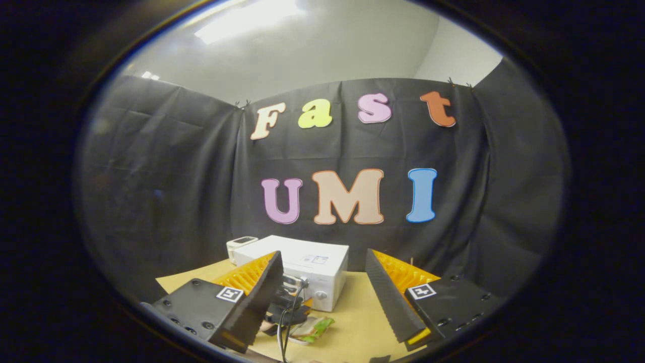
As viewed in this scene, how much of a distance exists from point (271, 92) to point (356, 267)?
5.223 ft

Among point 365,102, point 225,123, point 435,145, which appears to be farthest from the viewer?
point 225,123

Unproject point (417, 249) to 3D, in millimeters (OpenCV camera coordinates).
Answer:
(505, 389, 695)

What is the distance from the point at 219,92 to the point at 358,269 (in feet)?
6.073

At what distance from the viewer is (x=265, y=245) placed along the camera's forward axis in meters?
0.647

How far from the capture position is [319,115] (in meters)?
0.910

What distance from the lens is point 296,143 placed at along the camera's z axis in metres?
0.939

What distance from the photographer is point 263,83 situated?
107.3 cm

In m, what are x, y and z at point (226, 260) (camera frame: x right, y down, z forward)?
(-0.669, 0.585, 0.847)

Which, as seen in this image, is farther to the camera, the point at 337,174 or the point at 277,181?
the point at 277,181

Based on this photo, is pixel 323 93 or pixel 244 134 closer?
pixel 323 93

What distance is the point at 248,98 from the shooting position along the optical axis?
1172 millimetres

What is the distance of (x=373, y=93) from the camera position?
0.817m

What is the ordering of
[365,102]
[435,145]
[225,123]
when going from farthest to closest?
[225,123]
[365,102]
[435,145]

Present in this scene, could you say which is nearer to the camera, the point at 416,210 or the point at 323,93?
the point at 416,210

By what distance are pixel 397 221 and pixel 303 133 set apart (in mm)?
777

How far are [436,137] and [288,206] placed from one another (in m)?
0.961

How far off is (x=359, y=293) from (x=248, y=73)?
1.868 metres

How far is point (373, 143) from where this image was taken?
0.798m

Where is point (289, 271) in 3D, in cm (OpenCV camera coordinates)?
(-11.5, 33.0, 46.5)

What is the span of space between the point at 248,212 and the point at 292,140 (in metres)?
0.624

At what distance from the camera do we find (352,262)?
79.0cm

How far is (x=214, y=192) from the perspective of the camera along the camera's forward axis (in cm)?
93.8
